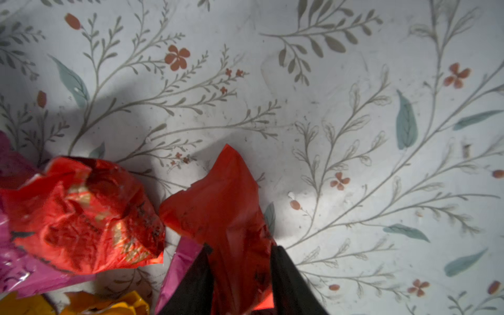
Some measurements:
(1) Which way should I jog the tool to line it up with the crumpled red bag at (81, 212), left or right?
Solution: Left
